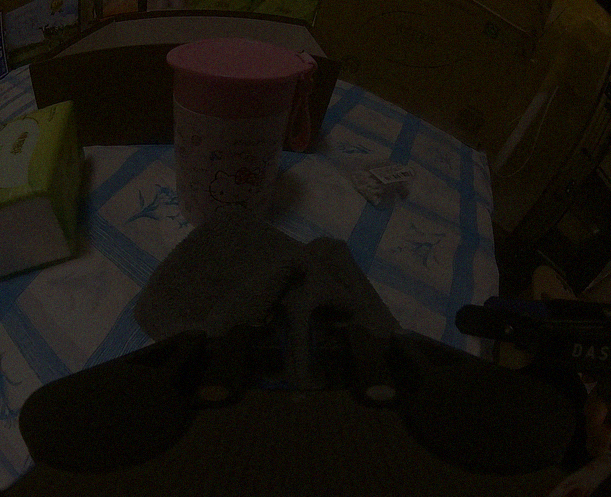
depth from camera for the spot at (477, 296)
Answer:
9.9 inches.
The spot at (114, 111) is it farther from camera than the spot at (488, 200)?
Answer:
No.
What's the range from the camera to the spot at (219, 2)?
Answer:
16.3 inches.
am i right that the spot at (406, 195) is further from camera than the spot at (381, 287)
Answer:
Yes.
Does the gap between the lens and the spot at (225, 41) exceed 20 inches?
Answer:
No.
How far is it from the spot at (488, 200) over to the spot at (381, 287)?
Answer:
11.2 inches.
